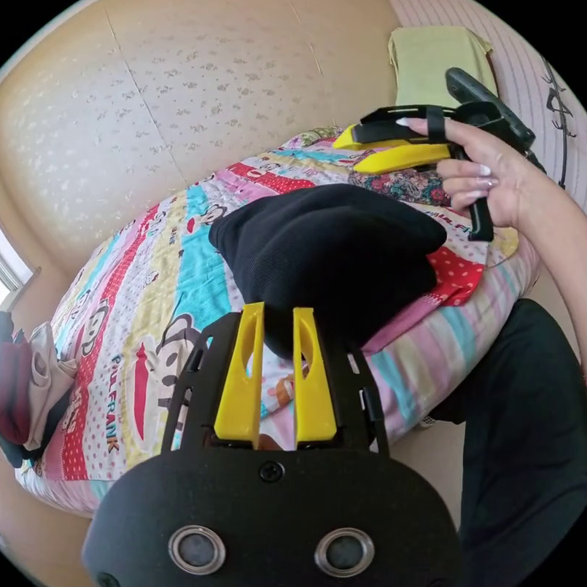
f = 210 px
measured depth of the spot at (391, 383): 7 inches
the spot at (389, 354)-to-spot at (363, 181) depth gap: 10 inches
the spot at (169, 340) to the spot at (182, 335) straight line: 1 inch
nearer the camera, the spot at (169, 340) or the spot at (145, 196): The spot at (169, 340)
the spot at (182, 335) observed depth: 11 inches
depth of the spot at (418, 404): 7 inches
